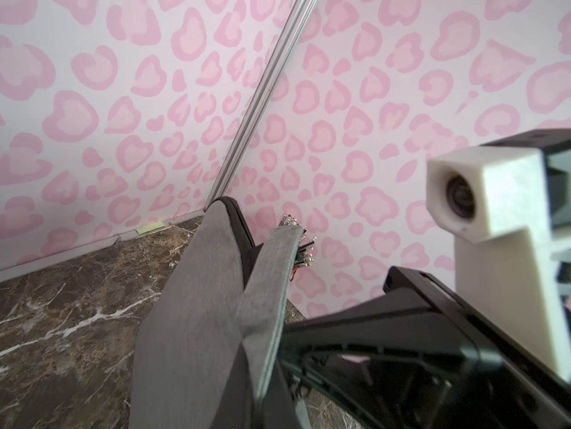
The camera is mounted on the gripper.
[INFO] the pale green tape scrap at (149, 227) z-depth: 22.2 inches
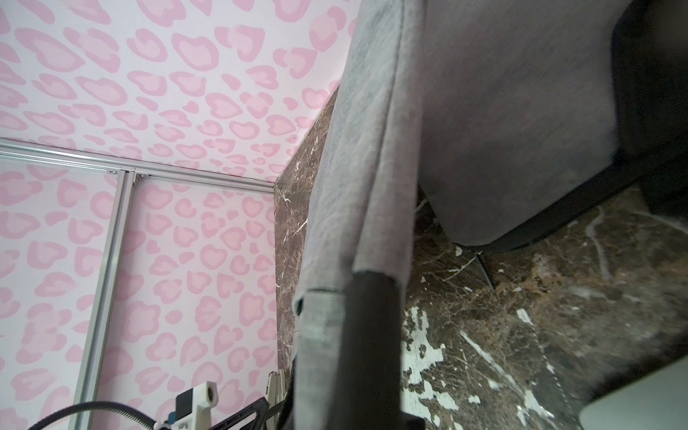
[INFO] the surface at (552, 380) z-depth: 6.6 inches
